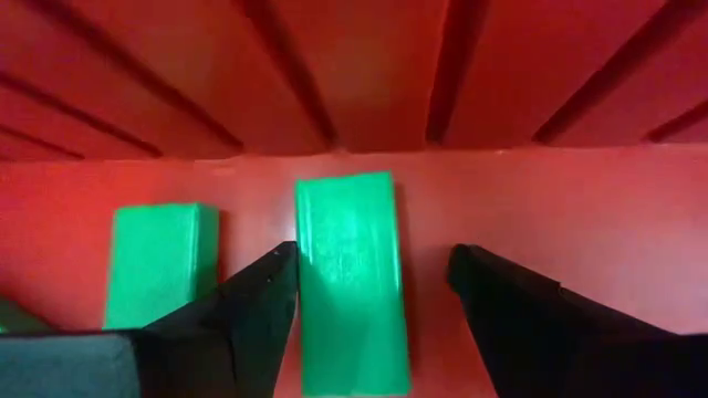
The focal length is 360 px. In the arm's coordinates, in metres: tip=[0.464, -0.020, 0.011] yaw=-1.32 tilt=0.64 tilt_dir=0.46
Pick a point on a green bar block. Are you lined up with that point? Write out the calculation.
Green bar block: pixel (355, 342)
Where the gripper would land if it went straight down: (385, 260)
Gap right in the image ≈ -0.008 m
Gap up in the image ≈ -0.022 m
Image right, in the arm's axes = (cos(yaw), sin(yaw)) = (cos(-1.32), sin(-1.32)) = (0.248, -0.969)
Image up, in the arm's axes = (-sin(yaw), cos(yaw)) = (0.969, 0.248)
Move = gap right × image right + gap up × image up = -0.008 × (0.248, -0.969) + (-0.022) × (0.969, 0.248) = (-0.023, 0.002) m
Target = tip + move = (0.464, -0.020) + (-0.023, 0.002) = (0.441, -0.018) m
Length of the move = √((-0.023)² + 0.002²) = 0.023 m
Lined up (within 0.02 m)? 0.023 ≥ 0.02, so no
